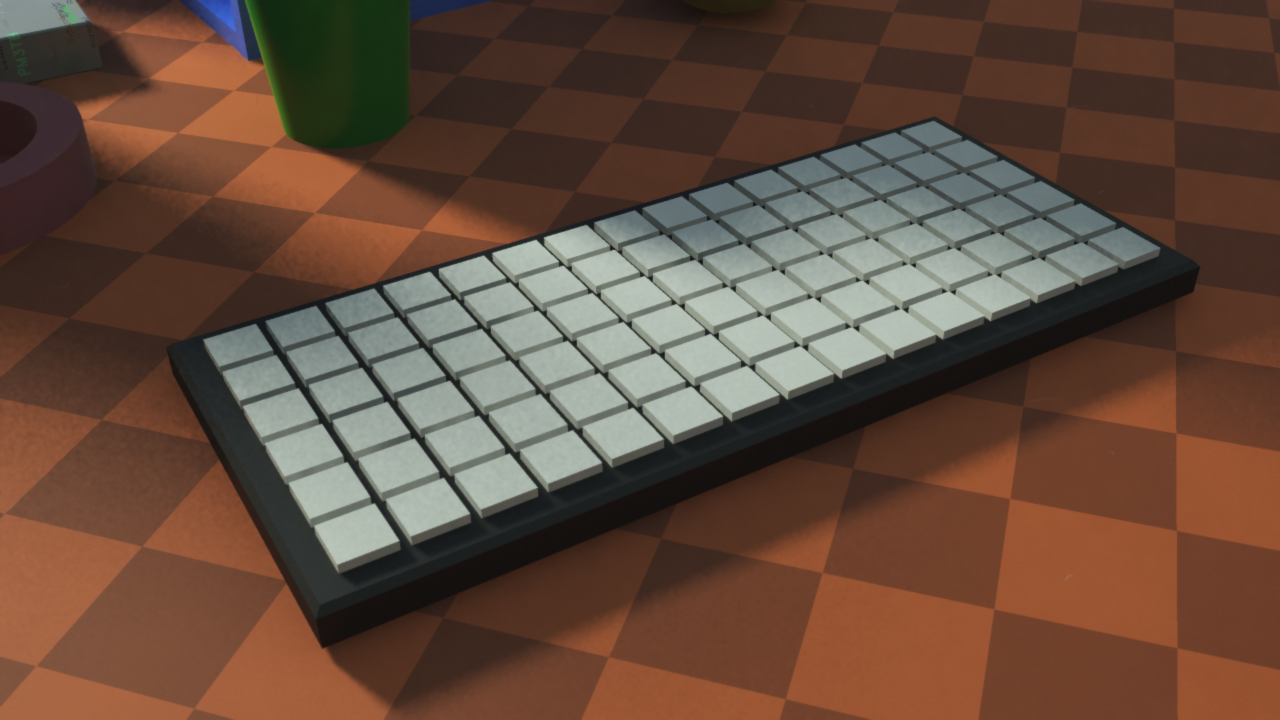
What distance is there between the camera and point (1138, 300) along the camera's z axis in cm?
43.4

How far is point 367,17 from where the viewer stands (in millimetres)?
512

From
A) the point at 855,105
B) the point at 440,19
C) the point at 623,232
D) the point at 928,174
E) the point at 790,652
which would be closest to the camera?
the point at 790,652

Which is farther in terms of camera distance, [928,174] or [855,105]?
[855,105]

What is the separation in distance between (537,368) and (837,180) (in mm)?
150

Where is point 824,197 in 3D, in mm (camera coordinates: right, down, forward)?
(64, -56, 472)

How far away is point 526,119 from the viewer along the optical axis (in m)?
0.56

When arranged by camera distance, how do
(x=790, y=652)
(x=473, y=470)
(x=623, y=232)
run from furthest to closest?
(x=623, y=232) → (x=473, y=470) → (x=790, y=652)

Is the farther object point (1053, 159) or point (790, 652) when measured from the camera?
point (1053, 159)

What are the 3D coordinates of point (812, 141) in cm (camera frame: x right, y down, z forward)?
(6.9, -8.7, 54.5)

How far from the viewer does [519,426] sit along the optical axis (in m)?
0.37

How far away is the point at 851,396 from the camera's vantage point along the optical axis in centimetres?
38.5

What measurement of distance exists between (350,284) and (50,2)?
26.5cm

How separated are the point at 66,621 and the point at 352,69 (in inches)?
10.17

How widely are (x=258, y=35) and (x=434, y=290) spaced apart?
0.17 m

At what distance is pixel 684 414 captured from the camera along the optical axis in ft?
1.22

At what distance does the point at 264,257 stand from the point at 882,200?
0.711 ft

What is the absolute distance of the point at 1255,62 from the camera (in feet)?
1.99

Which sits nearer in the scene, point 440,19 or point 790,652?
point 790,652

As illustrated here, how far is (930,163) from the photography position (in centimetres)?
49.2

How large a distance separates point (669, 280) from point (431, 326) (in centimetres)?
7.6

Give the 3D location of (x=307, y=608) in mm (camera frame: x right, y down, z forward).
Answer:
(-79, 59, 325)

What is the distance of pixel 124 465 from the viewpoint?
1.258ft
